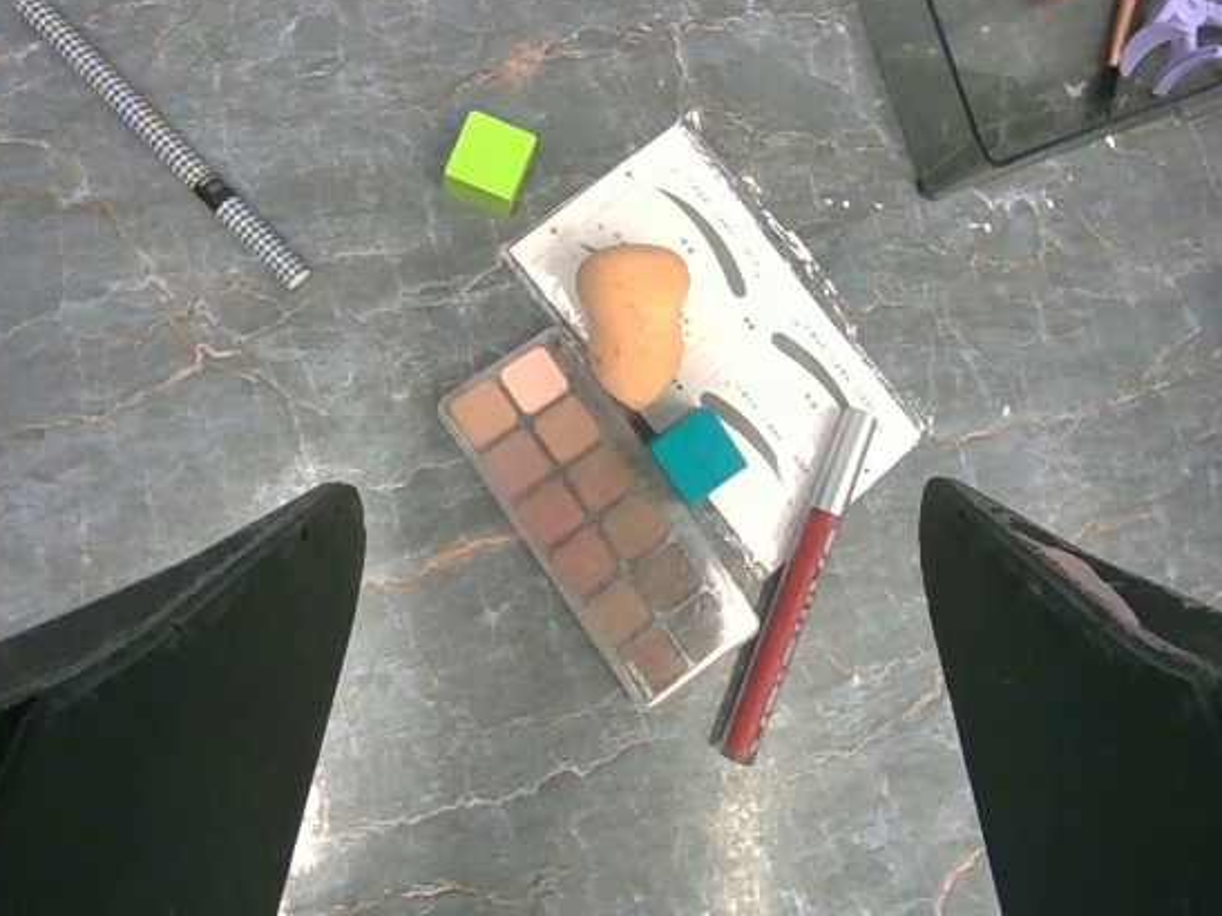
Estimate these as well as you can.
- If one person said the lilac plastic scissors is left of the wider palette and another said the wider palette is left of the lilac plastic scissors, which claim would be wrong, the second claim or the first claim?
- the first claim
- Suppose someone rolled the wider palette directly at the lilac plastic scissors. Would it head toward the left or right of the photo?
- right
